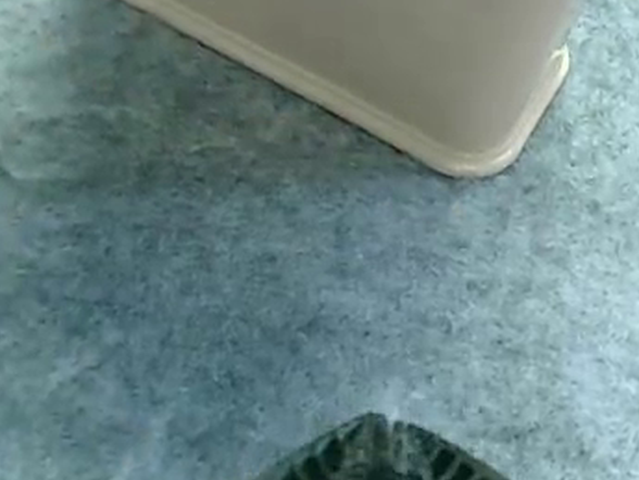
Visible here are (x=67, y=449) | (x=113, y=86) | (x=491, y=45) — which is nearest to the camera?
(x=67, y=449)

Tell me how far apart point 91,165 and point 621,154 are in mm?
147

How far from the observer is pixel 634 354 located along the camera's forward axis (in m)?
0.20

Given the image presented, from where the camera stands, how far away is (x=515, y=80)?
0.686 feet

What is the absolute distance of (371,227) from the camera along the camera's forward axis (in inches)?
8.48

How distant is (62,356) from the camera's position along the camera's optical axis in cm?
18.8

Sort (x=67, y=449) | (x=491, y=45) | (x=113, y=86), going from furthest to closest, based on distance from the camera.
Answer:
(x=113, y=86) > (x=491, y=45) > (x=67, y=449)

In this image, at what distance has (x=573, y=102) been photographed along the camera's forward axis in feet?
0.82

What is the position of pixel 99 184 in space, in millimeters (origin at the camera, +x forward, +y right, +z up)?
(213, -52, 13)

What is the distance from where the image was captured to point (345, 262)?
20.8 centimetres

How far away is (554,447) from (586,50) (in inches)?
5.44

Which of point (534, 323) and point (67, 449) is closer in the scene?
point (67, 449)

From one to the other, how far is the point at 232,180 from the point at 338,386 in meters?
0.06

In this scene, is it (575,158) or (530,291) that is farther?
(575,158)

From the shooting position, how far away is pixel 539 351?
200 mm

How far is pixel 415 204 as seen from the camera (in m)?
0.22

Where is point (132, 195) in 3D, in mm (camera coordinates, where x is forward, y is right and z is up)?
(213, -45, 11)

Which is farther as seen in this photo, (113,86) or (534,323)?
(113,86)

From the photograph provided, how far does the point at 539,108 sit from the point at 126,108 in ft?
0.38

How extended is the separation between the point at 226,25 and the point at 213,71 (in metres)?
0.01

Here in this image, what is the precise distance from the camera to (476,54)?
0.670ft

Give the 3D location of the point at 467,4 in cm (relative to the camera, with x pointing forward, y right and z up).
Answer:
(19.5, 3.5, 5.5)
